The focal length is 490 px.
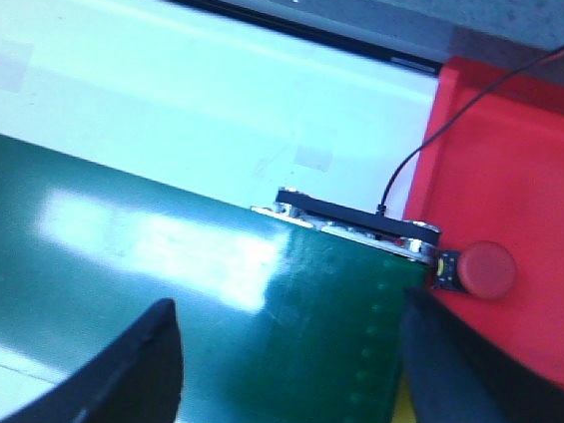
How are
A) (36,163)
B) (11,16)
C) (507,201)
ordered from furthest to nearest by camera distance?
(11,16)
(507,201)
(36,163)

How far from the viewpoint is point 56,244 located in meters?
0.34

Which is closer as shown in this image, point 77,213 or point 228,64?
point 77,213

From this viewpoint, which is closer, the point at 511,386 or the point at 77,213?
the point at 511,386

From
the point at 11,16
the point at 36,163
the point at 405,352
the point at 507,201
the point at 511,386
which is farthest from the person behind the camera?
the point at 11,16

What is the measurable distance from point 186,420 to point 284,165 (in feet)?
0.68

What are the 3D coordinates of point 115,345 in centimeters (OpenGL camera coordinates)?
(-3.0, -2.4, -9.0)

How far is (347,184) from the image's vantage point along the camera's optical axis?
413 millimetres

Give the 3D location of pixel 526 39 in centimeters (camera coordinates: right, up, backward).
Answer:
(16.4, 11.6, -32.8)

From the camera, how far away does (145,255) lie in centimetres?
33.6

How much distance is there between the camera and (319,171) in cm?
41.5

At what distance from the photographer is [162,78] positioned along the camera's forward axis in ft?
1.41

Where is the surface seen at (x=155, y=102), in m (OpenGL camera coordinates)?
(-0.110, 0.095, -0.428)

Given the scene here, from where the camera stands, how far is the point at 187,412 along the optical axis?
0.32 meters

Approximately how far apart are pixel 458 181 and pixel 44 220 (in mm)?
319

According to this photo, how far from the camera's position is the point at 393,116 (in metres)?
0.42

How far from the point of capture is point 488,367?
8.0 centimetres

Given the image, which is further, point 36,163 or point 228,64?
point 228,64

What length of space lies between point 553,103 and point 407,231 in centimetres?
18.0

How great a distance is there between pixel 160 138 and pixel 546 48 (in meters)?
0.30

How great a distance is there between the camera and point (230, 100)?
0.43m

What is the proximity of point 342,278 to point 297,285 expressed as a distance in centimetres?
3.0

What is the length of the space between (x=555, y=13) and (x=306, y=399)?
0.31m
